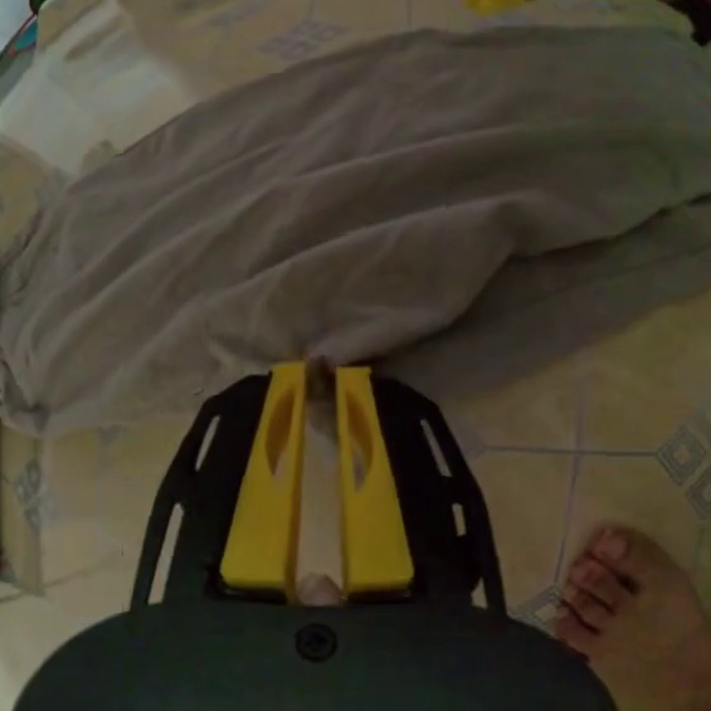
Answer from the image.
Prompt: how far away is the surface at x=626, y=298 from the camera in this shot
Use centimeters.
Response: 18.9 centimeters from the camera.

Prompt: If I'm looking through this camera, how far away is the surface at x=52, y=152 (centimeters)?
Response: It's 33.2 centimeters away.

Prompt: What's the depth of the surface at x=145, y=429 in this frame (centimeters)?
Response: The depth is 23.6 centimeters.

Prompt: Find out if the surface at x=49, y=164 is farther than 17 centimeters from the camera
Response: yes

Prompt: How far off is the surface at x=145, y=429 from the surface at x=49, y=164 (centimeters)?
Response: Somewhere around 41.5 centimeters.

